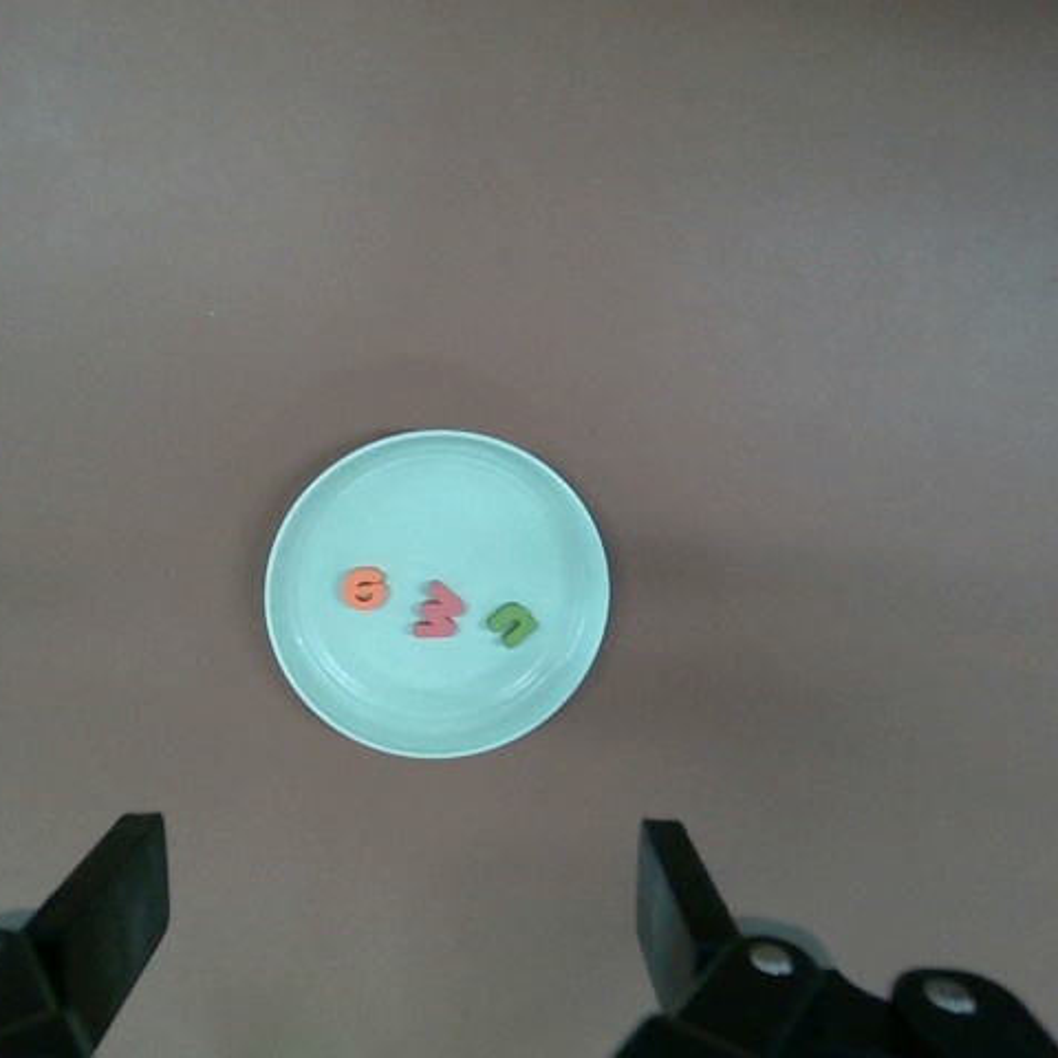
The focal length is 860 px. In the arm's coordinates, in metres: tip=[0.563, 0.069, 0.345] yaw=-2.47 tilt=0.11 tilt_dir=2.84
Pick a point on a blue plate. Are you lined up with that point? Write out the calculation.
Blue plate: at (452, 508)
Spot straight below the gripper: (403, 512)
Gap right in the image: about 0.028 m
Gap up in the image: about 0.002 m
Image right, in the arm's axes = (cos(yaw), sin(yaw)) = (cos(-2.47), sin(-2.47)) = (-0.783, -0.622)
Image up, in the arm's axes = (-sin(yaw), cos(yaw)) = (0.622, -0.783)
Move = gap right * image right + gap up * image up = 0.028 * (-0.783, -0.622) + 0.002 * (0.622, -0.783) = (-0.021, -0.019) m
Target = tip + move = (0.563, 0.069) + (-0.021, -0.019) = (0.542, 0.050) m
Length of the move = sqrt((-0.021)^2 + (-0.019)^2) = 0.028 m
Lined up (within 0.02 m)? 0.028 >= 0.02, so no
